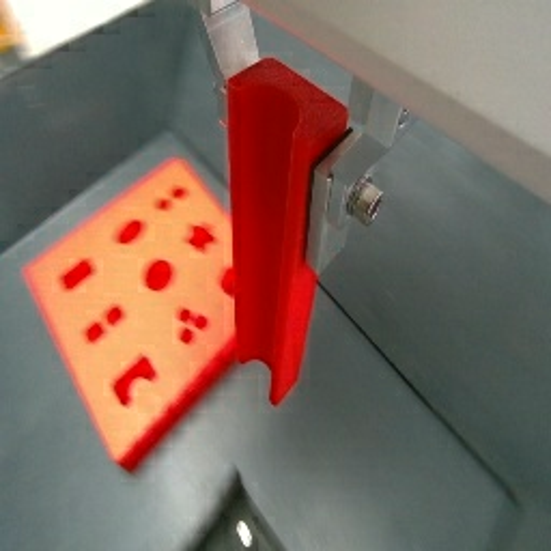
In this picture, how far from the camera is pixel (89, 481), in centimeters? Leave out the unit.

36.2

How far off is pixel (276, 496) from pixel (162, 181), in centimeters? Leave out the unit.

34.4

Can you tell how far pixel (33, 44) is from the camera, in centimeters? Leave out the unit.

44.3

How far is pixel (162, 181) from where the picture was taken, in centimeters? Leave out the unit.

47.9

